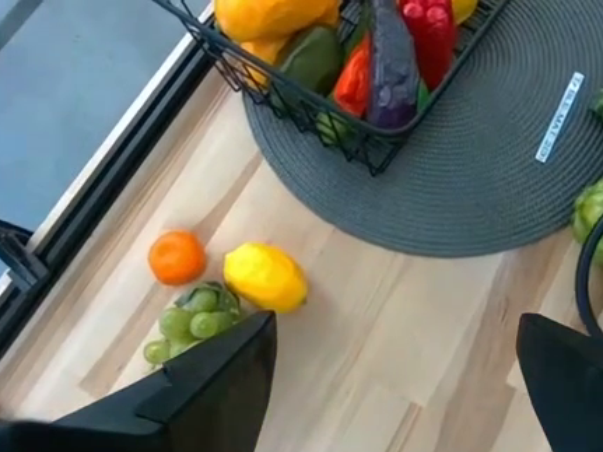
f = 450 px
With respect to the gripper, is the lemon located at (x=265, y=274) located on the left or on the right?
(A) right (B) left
B
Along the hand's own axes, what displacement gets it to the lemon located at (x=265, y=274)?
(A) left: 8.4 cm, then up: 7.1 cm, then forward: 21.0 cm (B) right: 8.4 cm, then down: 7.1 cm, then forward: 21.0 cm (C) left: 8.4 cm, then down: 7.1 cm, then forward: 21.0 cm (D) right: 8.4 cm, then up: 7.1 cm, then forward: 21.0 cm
C
